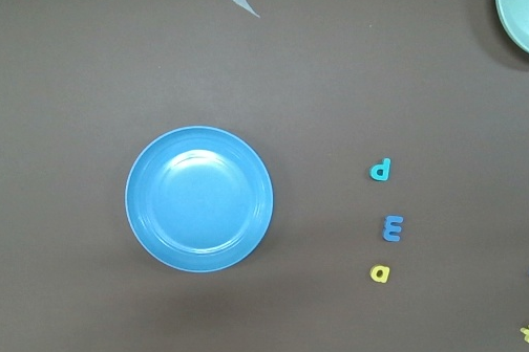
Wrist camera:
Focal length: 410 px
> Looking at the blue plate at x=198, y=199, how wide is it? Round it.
20 centimetres
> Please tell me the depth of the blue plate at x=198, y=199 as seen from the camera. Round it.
56 centimetres
